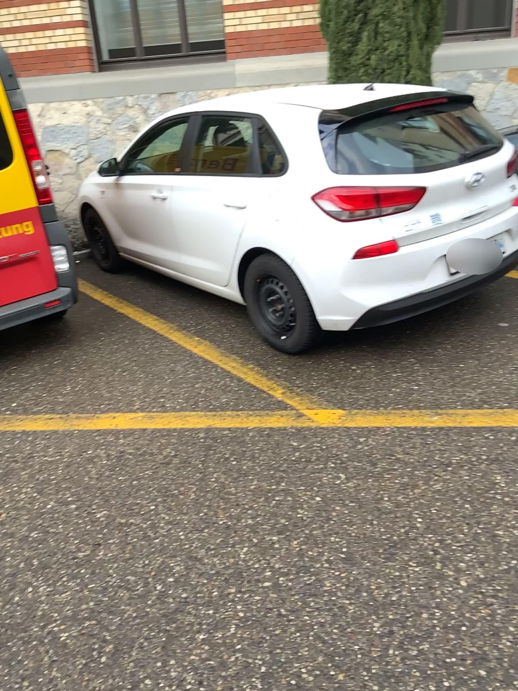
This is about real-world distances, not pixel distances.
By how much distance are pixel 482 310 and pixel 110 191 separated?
304cm

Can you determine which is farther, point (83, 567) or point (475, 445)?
point (475, 445)

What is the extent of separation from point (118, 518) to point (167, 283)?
9.47ft

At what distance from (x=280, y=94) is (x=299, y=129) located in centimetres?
41

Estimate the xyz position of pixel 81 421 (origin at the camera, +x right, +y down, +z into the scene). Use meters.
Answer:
(-0.92, 0.43, 2.98)

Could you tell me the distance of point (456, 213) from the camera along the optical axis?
10.2ft

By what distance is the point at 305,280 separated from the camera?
10.2ft

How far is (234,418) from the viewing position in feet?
9.43

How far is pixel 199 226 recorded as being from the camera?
3777 mm

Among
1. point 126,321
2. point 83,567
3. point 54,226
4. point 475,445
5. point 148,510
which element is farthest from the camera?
point 126,321

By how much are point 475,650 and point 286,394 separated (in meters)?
1.60

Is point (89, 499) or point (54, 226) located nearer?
point (89, 499)

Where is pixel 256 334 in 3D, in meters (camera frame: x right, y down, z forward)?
(-0.01, -0.02, 3.73)

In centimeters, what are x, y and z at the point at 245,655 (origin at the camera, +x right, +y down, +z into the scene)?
(-4, 94, 169)

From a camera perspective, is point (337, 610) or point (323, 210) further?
point (323, 210)

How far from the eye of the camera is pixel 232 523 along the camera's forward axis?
7.20 feet

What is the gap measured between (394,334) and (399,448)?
3.81 feet

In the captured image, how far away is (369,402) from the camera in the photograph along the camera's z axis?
9.51ft

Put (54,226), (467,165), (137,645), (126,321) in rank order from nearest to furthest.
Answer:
(137,645)
(467,165)
(54,226)
(126,321)

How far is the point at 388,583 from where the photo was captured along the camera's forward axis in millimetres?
1871

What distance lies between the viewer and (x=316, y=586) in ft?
6.19

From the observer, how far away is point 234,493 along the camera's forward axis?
2352 millimetres

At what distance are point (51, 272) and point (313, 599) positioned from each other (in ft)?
8.83
